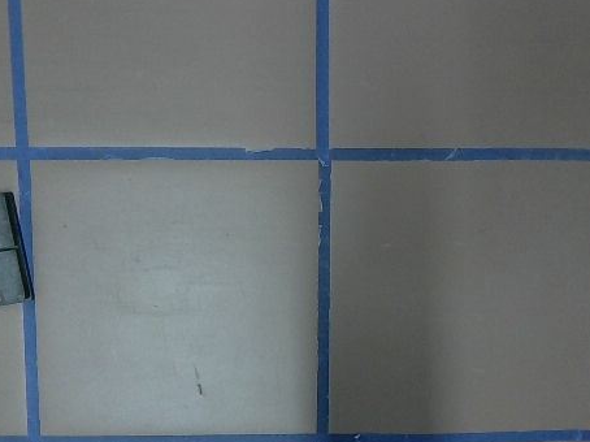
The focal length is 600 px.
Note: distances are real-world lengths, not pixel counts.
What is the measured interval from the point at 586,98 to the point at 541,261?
0.14m

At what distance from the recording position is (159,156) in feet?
1.60

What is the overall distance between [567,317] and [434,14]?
0.27m

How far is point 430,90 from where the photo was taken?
1.602 feet

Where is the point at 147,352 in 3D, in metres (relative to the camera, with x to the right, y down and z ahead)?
(-0.122, 0.109, 0.495)

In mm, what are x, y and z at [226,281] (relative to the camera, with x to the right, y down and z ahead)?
(-56, 50, 493)

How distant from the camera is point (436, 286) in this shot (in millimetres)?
496

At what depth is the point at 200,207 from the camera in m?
0.49

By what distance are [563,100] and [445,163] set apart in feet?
0.35

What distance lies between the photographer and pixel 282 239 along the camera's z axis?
49.3cm

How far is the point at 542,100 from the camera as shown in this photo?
49.0 cm

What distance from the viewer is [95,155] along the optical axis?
487mm

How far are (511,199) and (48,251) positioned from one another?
379 millimetres

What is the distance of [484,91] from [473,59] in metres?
0.03

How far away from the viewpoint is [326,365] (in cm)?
49.8

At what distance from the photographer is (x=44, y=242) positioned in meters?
0.49

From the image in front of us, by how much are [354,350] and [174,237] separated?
0.17 meters

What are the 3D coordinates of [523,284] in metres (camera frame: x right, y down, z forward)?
(0.190, 0.052, 0.497)
